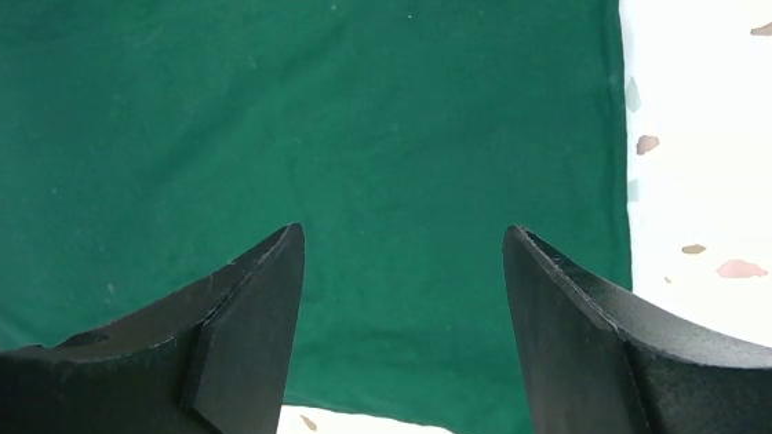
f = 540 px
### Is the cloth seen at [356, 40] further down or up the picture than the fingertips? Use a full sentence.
The cloth seen at [356, 40] is further up in the picture.

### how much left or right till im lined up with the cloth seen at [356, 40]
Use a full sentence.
With respect to the gripper tips, the lateral displacement of the cloth seen at [356, 40] is 2.4 centimeters left.

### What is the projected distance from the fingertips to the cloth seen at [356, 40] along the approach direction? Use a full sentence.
Counting only the direction the gripper points, the cloth seen at [356, 40] is ahead of the jaw tips by 13.8 centimeters.

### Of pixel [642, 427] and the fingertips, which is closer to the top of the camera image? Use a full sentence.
The fingertips are closer to the top edge than pixel [642, 427].

